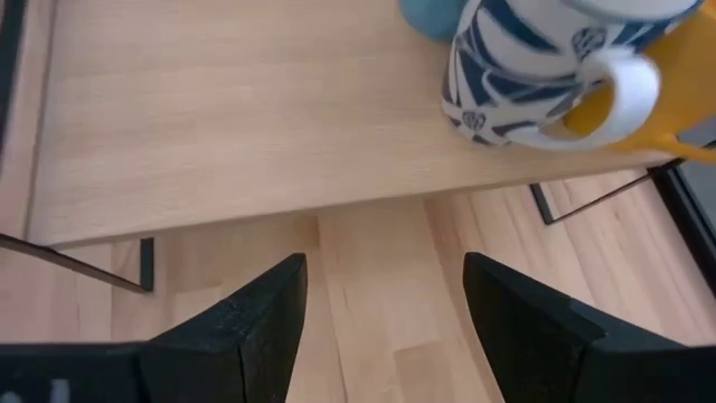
If the gripper's shell got scuffed by the orange mug at (682, 54), which side, left or right in the camera's view, would the scuff most likely be on?
[A] left
[B] right
=> B
To narrow the gap between the orange mug at (682, 54) and the patterned mug at (538, 49) by nudging only the patterned mug at (538, 49), which side of the patterned mug at (538, 49) do you touch, right or left, in the camera's view?
[A] right
[B] left
=> B
On which side should I place a label so it stays clear of the pale handle at (615, 63), right or left?
[A] right
[B] left
=> B
